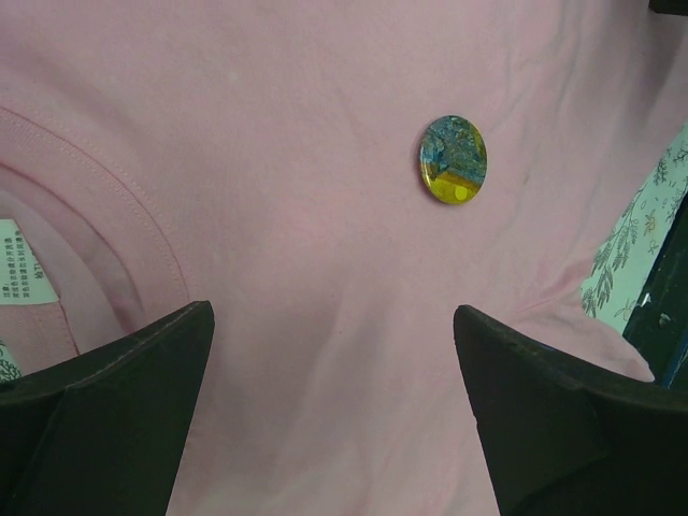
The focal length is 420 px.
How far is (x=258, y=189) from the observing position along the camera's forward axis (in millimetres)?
178

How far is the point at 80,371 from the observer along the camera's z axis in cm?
8.4

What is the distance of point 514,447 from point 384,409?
0.410ft

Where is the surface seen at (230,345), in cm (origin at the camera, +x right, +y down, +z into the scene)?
(-4.6, 3.6, 18.4)

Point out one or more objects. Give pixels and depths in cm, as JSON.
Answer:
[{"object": "shirt", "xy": [270, 161], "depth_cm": 17.8}, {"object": "white collar label", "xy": [27, 274], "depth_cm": 15.1}]

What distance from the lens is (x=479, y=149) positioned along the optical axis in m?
0.215

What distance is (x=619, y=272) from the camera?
0.280 meters

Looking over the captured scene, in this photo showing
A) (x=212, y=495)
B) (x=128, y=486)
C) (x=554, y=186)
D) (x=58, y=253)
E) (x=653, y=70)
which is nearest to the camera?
(x=128, y=486)

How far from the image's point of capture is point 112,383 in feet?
0.272

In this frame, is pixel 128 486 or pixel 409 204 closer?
pixel 128 486

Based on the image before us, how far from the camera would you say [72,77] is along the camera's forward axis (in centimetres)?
14.7

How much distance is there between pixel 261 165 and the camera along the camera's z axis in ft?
0.582

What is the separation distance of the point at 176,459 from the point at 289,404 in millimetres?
84

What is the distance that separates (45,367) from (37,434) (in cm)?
11.7

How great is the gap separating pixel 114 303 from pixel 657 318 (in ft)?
1.169

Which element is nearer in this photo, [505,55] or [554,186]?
[505,55]

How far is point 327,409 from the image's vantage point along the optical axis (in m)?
0.207

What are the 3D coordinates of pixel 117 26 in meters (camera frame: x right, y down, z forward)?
(-0.079, -0.085, 0.151)
